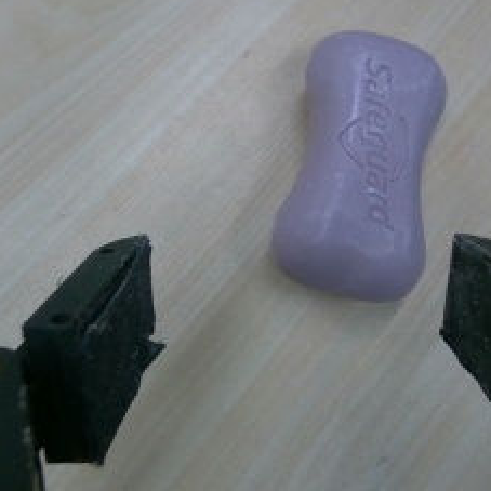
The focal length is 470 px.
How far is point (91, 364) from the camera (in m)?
0.069
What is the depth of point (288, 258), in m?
0.147
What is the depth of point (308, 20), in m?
0.192
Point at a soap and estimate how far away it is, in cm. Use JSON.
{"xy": [360, 167], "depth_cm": 14.7}
